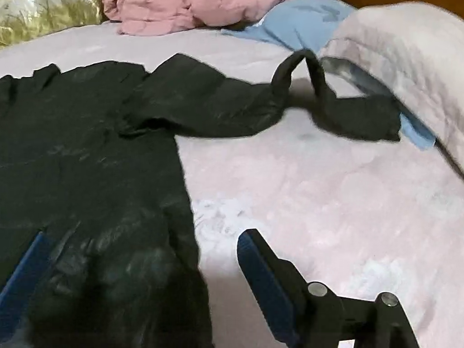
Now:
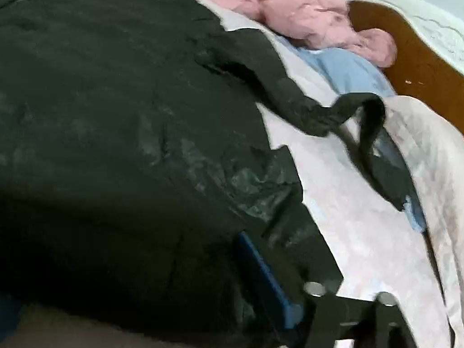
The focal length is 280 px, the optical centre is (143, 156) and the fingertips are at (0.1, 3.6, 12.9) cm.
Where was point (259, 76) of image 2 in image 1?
[172, 119]
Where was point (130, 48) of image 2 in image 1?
[59, 159]
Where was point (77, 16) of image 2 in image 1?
[17, 149]
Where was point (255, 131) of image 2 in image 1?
[169, 186]
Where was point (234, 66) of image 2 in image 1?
[148, 122]
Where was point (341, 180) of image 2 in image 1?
[300, 163]
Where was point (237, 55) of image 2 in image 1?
[147, 111]
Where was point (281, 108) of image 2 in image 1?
[210, 132]
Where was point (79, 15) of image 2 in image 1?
[19, 146]
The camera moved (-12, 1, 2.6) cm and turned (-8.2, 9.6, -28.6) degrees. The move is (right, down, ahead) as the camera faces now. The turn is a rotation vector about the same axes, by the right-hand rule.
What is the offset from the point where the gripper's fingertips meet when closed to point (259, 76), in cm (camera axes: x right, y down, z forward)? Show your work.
In image 1: (172, 119)
Lens distortion: too large to triangulate
Depth ≈ 29.2 cm
Right of the camera ≈ 13.3 cm
Down from the camera ≈ -9.2 cm
Offset = (right, down, depth) − fingertips = (13.3, -9.2, 29.2) − (0.1, 3.6, 12.9) = (13.2, -12.8, 16.3) cm
Would the fingertips close on that exact spot? no
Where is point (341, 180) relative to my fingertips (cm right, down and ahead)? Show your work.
In image 1: (300, 163)
Lens distortion: too large to triangulate
Depth ≈ 26.0 cm
Right of the camera ≈ 22.6 cm
Down from the camera ≈ 2.7 cm
Offset = (right, down, depth) − fingertips = (22.6, 2.7, 26.0) − (0.1, 3.6, 12.9) = (22.5, -0.9, 13.1) cm
Would the fingertips close on that exact spot? no
